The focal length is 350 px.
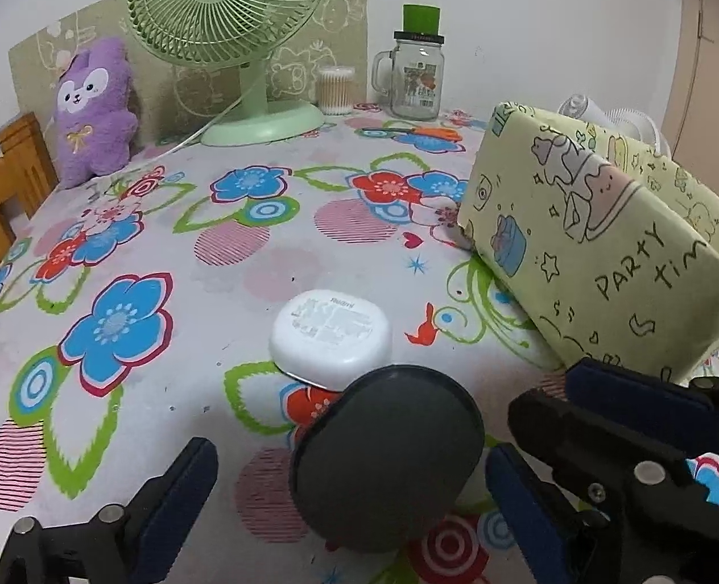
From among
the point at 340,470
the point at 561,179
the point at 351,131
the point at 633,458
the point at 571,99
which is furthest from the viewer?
the point at 571,99

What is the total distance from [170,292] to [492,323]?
18.4 cm

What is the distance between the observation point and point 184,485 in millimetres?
75

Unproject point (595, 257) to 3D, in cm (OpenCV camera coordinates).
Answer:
(9.6, -1.7, 11.9)

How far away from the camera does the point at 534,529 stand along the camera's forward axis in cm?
6.0

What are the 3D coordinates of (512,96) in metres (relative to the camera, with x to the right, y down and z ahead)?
(0.332, -0.443, 0.632)

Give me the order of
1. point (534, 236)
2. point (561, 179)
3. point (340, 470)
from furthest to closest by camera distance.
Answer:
point (534, 236), point (561, 179), point (340, 470)

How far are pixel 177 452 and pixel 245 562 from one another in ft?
0.18

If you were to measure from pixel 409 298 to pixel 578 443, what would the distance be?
0.418 ft

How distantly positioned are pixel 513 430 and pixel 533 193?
0.375ft

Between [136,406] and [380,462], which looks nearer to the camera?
[380,462]

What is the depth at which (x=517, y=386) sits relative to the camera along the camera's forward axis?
5.71 inches

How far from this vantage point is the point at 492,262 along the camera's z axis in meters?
0.20

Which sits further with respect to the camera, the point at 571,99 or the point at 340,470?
the point at 571,99

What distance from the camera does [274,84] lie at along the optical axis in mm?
491

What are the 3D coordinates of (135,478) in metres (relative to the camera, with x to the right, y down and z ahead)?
(-0.093, 0.073, 0.106)

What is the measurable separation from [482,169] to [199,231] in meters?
0.19

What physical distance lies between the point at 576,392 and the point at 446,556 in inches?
2.82

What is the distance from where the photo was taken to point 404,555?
9.3cm

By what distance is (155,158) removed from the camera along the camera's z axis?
1.260ft

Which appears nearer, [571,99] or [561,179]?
[561,179]

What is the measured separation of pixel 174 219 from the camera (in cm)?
25.3

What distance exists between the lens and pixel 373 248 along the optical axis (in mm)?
218
